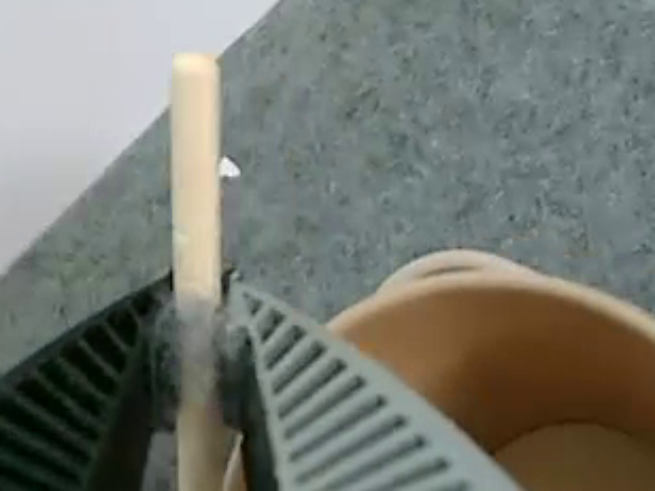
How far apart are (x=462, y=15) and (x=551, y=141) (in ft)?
0.19

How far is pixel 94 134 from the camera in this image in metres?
0.40

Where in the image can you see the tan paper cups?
(564,434)

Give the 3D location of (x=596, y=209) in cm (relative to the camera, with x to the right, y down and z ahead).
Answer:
(8.2, -1.2, 30.6)

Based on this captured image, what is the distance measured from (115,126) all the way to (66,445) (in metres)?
0.32

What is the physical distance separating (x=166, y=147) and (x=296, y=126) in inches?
2.36

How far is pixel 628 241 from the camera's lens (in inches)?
11.77

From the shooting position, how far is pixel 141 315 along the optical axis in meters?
0.12

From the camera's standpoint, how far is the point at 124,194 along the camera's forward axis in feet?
1.27

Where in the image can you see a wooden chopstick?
[196, 179]

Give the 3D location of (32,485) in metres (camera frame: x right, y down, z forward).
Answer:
(-0.028, 0.023, 0.093)

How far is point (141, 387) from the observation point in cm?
11.6

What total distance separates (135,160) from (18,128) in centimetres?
4.9

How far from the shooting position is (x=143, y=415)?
118mm

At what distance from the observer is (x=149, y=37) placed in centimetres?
38.2

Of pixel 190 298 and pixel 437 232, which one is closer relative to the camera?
pixel 190 298

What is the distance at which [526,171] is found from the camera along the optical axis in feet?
1.04
